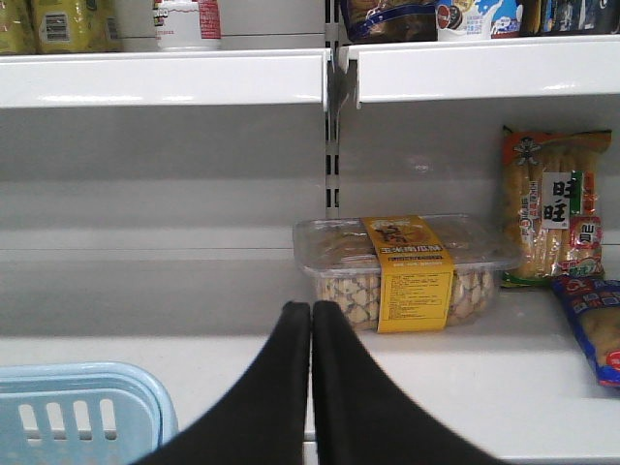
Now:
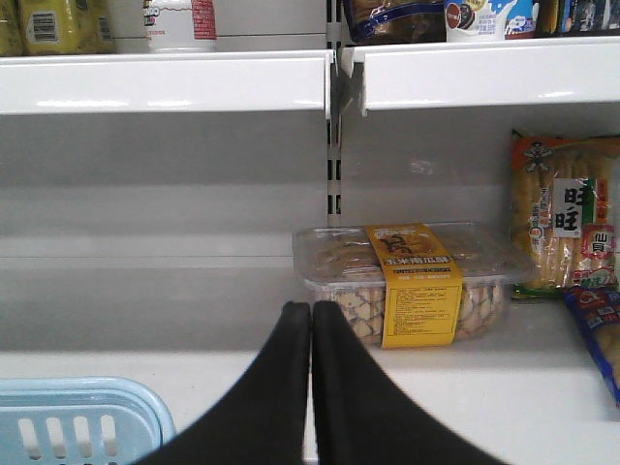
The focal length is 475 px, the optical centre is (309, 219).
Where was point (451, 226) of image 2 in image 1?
[445, 217]
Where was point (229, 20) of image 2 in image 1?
[233, 21]
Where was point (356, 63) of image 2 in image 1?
[350, 60]
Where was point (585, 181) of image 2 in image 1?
[573, 175]
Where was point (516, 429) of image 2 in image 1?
[503, 405]
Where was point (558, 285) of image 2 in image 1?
[546, 274]
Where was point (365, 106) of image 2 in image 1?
[359, 99]
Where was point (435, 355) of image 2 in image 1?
[428, 338]
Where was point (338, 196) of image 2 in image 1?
[336, 190]
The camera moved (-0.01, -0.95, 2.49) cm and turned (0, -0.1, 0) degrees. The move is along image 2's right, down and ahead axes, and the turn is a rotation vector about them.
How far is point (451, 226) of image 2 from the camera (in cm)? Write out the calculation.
Match in image 1: (445, 217)
Lens distortion: small
With the camera's turn undone = (445, 217) rotated by (0, 0.1, 0) degrees = (446, 217)
Disparity in y = 217 - 226 = -9 px, too small to triangulate
Depth by eye ≈ 58.0 cm
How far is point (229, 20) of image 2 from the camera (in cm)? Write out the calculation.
Match in image 1: (233, 21)
Lens distortion: small
With the camera's turn undone = (233, 21) rotated by (0, 0.1, 0) degrees = (234, 21)
Disparity in x = 234 - 229 = 5 px, too small to triangulate
Depth by eye ≈ 58.6 cm
